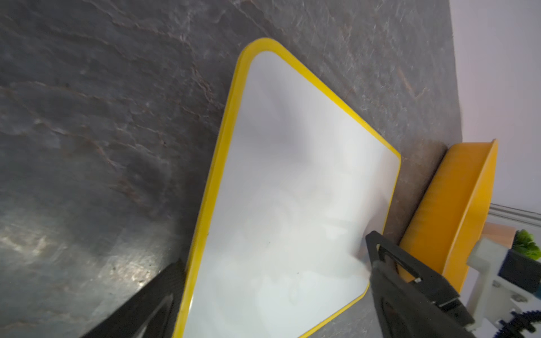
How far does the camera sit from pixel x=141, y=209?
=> I'd estimate 11.3 cm.
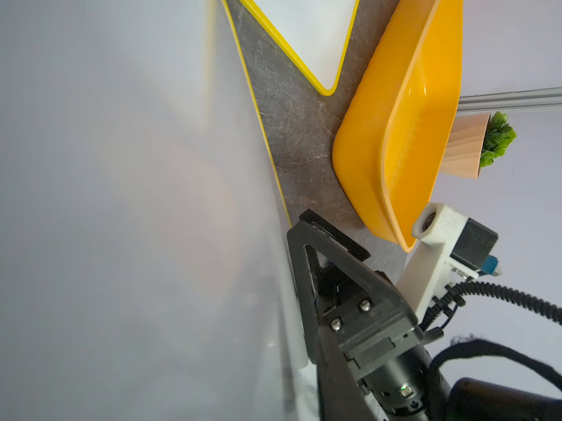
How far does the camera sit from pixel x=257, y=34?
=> I'd estimate 18.3 cm.
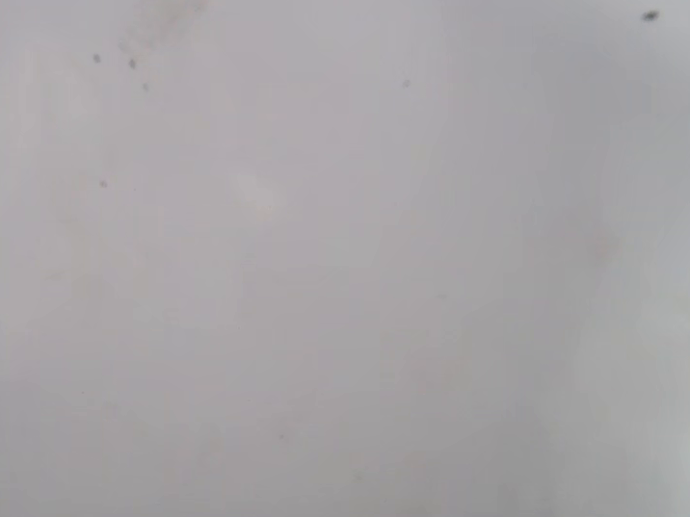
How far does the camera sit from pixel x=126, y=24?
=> I'd estimate 7.5 cm.
